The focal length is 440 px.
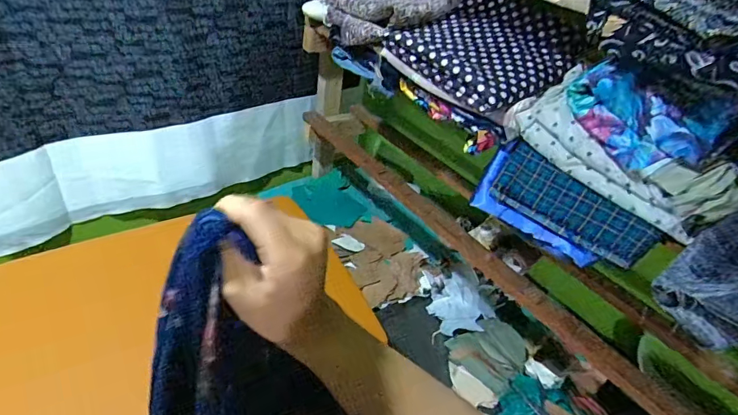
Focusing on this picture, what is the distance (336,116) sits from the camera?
1222 mm

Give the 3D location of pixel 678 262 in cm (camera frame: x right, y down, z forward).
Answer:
(34.7, 6.1, 53.4)

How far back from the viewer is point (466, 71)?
65.1cm

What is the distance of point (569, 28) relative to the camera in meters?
0.706

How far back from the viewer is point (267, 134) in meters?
1.242

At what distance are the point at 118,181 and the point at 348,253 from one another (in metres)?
0.599

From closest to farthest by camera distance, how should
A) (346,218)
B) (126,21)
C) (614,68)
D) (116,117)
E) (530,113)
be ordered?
1. (614,68)
2. (530,113)
3. (126,21)
4. (116,117)
5. (346,218)

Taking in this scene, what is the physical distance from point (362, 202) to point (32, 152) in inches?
32.38

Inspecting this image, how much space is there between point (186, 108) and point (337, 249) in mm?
517

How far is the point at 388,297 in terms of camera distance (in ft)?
3.451

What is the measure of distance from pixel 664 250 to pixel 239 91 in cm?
92.5

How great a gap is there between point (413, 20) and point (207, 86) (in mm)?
552

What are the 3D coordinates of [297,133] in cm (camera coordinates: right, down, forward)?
(-21.7, -22.4, 129.9)

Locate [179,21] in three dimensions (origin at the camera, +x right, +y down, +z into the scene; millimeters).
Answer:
(-402, -394, 888)

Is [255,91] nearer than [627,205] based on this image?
No

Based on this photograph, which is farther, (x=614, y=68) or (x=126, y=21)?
(x=126, y=21)

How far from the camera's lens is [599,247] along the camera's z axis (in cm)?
61.6

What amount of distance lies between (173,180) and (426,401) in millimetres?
944

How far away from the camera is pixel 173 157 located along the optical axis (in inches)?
41.80

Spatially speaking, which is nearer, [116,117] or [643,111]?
[643,111]

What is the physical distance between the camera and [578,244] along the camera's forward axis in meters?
0.628

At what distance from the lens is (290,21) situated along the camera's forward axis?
1.047 meters

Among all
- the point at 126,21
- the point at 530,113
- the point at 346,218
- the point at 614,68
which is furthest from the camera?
the point at 346,218
